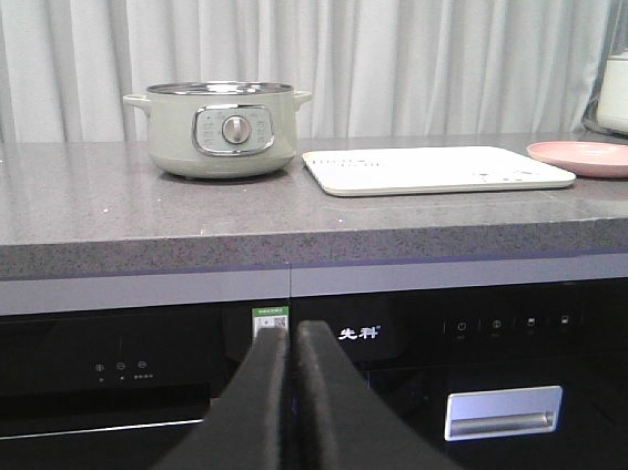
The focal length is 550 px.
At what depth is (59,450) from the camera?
66.4 centimetres

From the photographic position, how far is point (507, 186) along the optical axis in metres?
0.80

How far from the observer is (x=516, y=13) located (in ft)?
4.06

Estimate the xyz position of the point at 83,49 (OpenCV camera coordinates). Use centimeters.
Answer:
(-47.1, -38.1, 110.2)

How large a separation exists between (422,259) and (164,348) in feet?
1.08

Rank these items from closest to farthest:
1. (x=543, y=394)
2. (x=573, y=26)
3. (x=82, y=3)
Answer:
(x=543, y=394), (x=82, y=3), (x=573, y=26)

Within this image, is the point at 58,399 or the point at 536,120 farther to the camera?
the point at 536,120

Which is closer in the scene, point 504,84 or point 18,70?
point 18,70

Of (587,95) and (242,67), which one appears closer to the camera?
(242,67)

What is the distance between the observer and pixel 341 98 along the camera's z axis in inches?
48.54

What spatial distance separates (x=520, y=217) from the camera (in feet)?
2.25

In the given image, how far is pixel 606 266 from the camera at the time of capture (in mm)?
723

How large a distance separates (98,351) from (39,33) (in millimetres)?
772

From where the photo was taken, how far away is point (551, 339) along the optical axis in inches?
29.56

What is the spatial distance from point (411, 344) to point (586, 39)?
950 mm

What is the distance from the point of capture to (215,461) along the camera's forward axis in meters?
0.07

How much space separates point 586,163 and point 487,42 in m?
0.49

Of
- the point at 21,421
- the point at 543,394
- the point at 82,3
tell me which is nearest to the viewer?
the point at 21,421

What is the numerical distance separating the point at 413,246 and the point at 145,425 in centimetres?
38.7

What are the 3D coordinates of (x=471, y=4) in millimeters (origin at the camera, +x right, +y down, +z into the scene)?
(341, -502, 1209)

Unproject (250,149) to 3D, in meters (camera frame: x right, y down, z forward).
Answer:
(-0.094, -0.127, 0.800)

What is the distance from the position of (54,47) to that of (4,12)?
107 millimetres

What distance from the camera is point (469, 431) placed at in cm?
78.1
